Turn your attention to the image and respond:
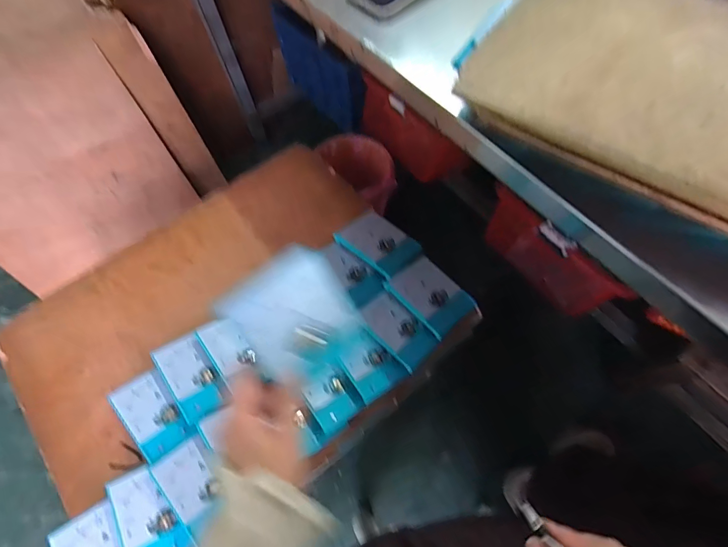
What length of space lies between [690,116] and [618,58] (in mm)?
79

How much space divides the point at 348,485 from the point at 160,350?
587mm

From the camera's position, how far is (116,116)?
0.926 m

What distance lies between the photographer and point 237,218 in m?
0.690

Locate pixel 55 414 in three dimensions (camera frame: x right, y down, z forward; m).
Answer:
(-0.428, 0.195, 0.550)

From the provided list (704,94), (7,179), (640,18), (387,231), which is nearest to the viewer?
(704,94)

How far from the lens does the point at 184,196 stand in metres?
1.075

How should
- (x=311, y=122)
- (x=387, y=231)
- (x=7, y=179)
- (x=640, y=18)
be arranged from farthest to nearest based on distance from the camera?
(x=311, y=122), (x=7, y=179), (x=387, y=231), (x=640, y=18)

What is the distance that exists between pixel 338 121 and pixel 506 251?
0.642 metres

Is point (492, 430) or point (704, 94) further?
point (492, 430)

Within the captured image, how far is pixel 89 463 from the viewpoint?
526 mm

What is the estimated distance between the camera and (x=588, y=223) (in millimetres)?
334

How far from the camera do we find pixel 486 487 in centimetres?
92.2

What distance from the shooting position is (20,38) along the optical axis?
793 millimetres

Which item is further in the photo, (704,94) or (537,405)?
(537,405)

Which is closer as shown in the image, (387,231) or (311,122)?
(387,231)

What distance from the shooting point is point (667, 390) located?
2.767 ft

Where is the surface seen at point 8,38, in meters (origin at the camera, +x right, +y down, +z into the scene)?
(-0.704, -0.466, 0.784)

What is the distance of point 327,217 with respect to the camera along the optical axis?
2.288 ft

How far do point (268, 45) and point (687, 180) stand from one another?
3.805 ft

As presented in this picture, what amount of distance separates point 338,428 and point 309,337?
0.686ft

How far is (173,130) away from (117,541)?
2.882 feet

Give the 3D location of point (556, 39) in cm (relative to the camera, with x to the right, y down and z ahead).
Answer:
(17.0, -20.7, 35.0)
